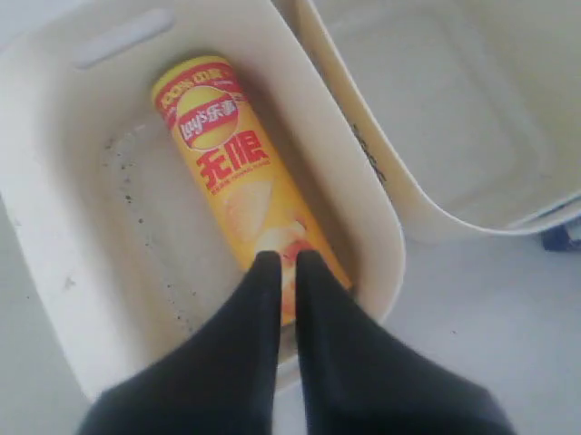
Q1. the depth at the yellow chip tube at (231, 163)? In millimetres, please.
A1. 322

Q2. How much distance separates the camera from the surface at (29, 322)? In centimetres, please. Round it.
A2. 39

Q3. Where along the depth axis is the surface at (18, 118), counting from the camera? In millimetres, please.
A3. 290

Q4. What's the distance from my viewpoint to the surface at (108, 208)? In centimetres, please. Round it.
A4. 36

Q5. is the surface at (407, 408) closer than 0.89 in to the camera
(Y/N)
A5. N

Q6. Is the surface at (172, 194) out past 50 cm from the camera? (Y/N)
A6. N

